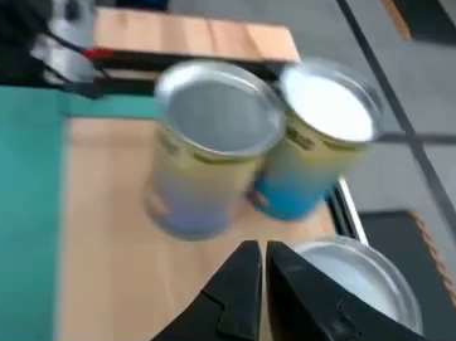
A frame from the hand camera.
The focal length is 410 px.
Set the gripper width for the can at 222,126: how wide is it in inches? Digits only. Answer: 2.3
Measure longest side of the can at 222,126. Measure in inches. Digits only. Answer: 4.5
